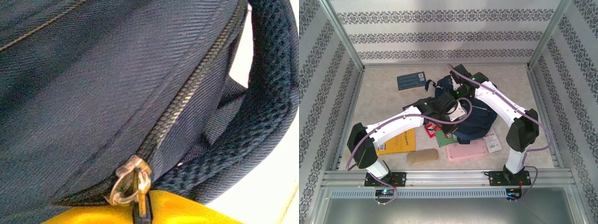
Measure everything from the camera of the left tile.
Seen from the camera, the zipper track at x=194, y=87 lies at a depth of 9.0 cm.
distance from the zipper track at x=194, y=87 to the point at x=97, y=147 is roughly 3.5 cm
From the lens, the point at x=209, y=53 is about 9.2 cm away.
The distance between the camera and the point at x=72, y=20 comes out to 8.3 cm.
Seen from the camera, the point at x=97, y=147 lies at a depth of 8.0 cm.
